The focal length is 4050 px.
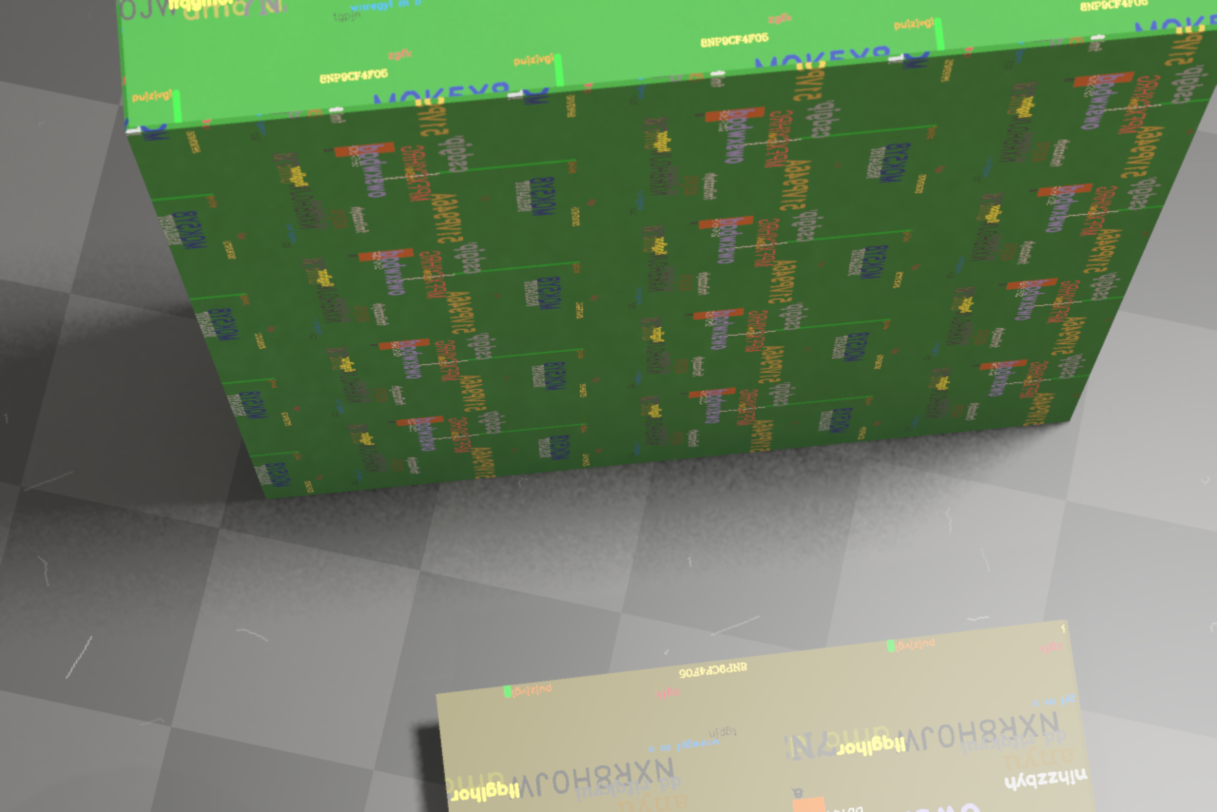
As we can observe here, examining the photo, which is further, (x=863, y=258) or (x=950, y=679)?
(x=950, y=679)

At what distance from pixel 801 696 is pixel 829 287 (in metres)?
0.130

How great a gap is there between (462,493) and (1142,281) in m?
0.172

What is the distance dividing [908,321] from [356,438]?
134mm

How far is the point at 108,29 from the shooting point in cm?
99.7

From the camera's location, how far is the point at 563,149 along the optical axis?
728 millimetres

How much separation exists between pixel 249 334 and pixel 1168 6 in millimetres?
218

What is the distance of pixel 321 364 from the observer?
853 mm

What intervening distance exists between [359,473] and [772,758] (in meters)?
0.118

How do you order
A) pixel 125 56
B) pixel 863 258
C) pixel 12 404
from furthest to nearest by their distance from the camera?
pixel 12 404 > pixel 863 258 > pixel 125 56

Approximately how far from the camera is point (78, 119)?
3.251 feet

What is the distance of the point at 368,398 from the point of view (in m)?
0.885

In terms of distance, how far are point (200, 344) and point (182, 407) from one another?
1.6cm

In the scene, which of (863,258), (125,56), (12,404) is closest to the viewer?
(125,56)

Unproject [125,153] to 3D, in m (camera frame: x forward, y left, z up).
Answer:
(0.989, 0.118, 0.062)

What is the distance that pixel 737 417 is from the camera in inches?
36.78

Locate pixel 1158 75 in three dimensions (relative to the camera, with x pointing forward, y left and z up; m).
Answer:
(0.720, -0.098, 0.059)

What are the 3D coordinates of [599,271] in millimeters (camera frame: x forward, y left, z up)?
(806, 2, 27)

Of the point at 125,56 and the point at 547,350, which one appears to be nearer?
the point at 125,56

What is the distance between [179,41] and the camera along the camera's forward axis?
69.8cm

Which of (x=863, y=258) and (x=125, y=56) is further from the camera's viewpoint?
(x=863, y=258)

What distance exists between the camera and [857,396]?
3.035 ft

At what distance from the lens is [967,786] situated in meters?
0.922
